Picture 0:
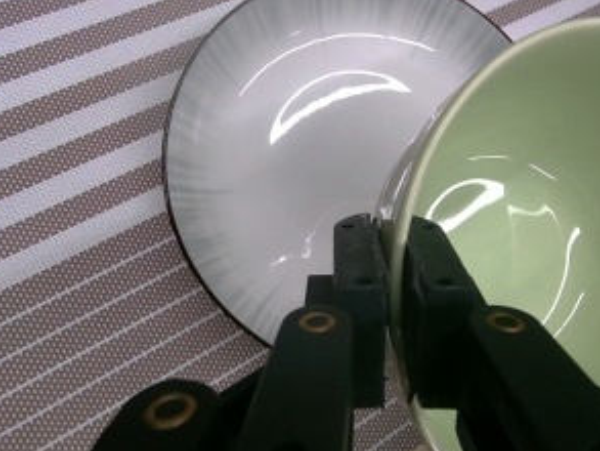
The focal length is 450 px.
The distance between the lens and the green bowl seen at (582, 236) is seven inches.
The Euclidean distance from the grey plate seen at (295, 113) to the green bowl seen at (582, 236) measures six inches.
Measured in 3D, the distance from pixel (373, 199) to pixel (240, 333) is four inches.
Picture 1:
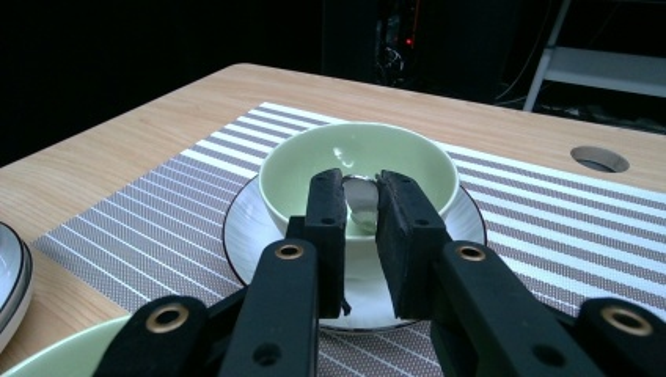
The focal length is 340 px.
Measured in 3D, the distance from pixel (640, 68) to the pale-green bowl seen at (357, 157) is sixty-eight inches.
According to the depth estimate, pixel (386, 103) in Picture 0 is ten inches from the camera.
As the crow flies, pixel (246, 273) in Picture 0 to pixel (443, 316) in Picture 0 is five inches.
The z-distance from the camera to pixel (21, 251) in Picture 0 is seven inches.
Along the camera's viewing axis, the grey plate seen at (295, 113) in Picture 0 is nine inches out.
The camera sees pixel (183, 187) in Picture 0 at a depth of eight inches.
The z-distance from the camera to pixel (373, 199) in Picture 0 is nine inches.
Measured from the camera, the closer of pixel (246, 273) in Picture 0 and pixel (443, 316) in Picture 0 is pixel (443, 316) in Picture 0.
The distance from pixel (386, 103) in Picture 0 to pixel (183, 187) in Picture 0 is five inches.
